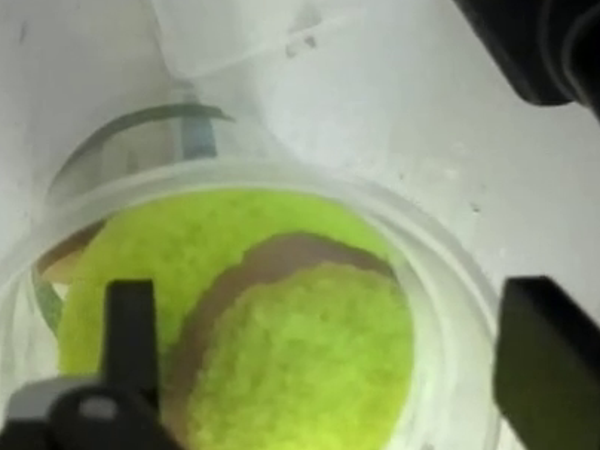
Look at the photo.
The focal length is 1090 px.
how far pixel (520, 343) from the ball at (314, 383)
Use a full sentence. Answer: Taking depth into account, pixel (520, 343) and the ball at (314, 383) are 3.2 centimeters apart.
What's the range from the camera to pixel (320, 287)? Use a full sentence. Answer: Looking through the camera, pixel (320, 287) is about 17.2 centimeters away.
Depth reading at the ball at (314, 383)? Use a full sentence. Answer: The distance from the camera to the ball at (314, 383) is 17.4 centimeters.
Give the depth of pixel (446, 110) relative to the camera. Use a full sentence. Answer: The camera sees pixel (446, 110) at a depth of 27.8 centimeters.
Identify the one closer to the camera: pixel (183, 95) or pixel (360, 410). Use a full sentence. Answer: Between pixel (360, 410) and pixel (183, 95), the nearer to the camera turns out to be pixel (360, 410).
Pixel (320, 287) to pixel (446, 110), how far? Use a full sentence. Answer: Measured in 3D, the distance from pixel (320, 287) to pixel (446, 110) is 11.7 centimeters.
